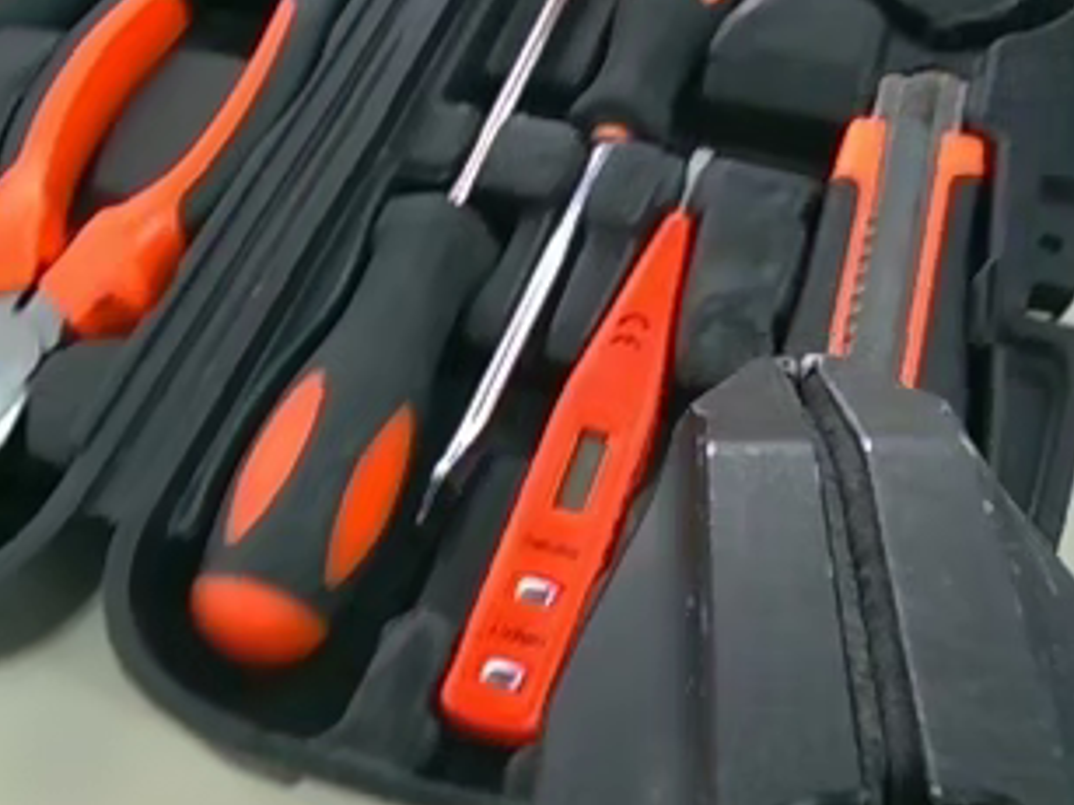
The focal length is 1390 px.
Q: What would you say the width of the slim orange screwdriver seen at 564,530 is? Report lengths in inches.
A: 0.7 inches
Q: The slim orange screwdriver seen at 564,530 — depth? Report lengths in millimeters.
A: 231 millimeters
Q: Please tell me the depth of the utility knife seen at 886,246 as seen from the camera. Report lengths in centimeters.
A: 26.6 centimeters
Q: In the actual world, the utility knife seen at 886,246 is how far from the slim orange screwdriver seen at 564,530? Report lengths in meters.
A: 0.084 meters
